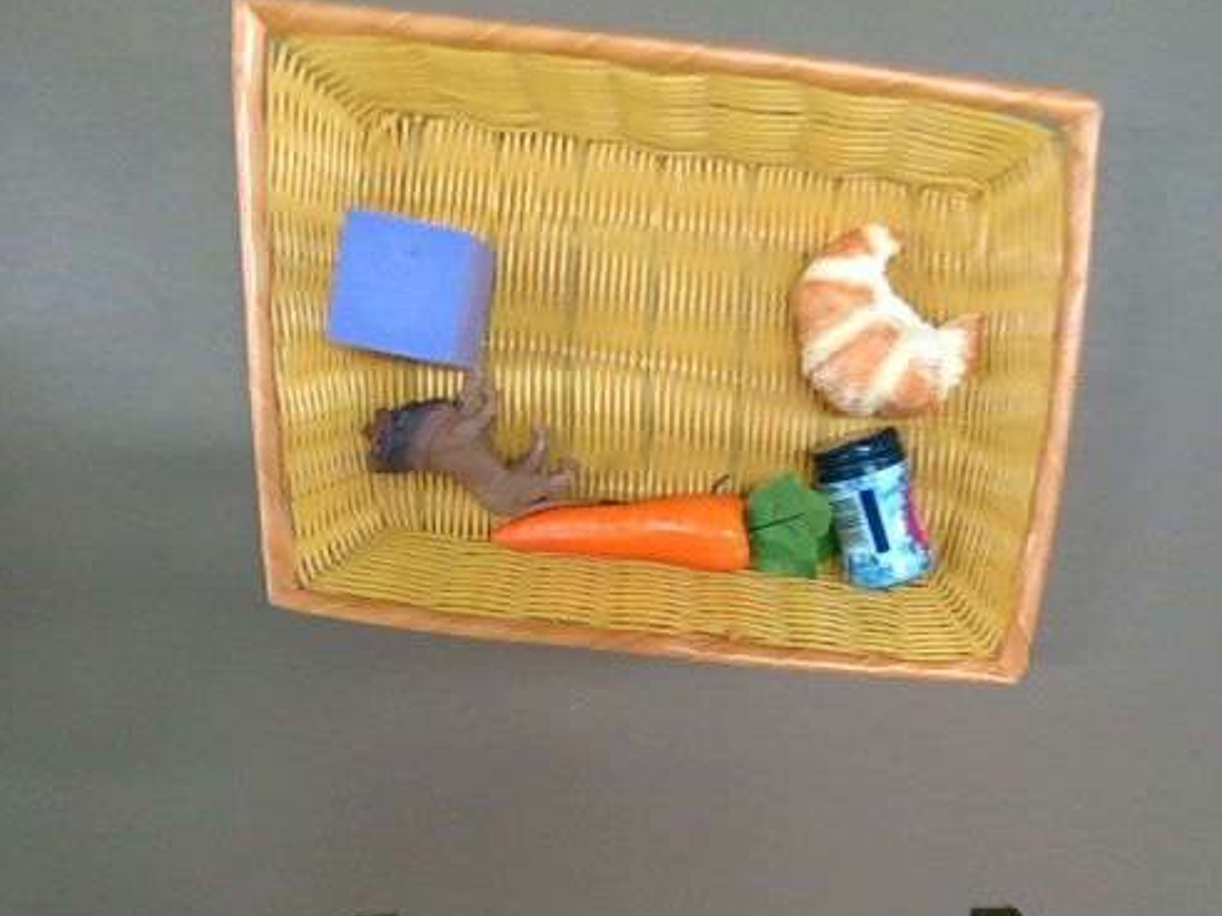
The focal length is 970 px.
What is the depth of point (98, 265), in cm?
50.3
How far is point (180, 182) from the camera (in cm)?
49.5
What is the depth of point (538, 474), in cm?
51.7
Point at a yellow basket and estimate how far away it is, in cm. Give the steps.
Position in the image: (653, 182)
Edge pixels: (247, 302), (1073, 394)
Span in pixels = sqrt((1073 - 247)**2 + (394 - 302)**2) = 831 px
True span ~ 39.3 cm
Distance = focal length * true span / span in pixels = 970 * 39.3 / 831 = 45.9 cm
